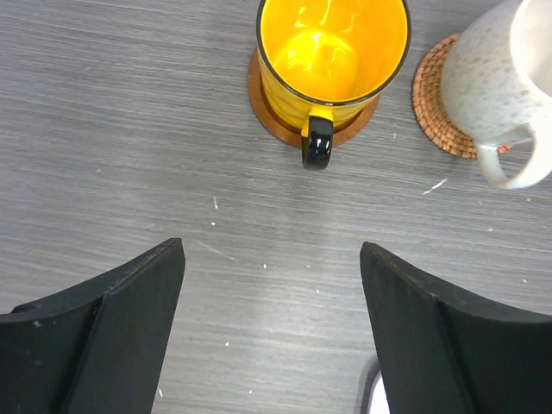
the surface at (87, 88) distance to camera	10.9 inches.
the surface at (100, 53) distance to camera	10.9 inches.
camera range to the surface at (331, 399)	11.2 inches.
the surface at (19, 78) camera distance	10.8 inches.
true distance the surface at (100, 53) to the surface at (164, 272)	9.5 inches.
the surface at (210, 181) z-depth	11.1 inches.
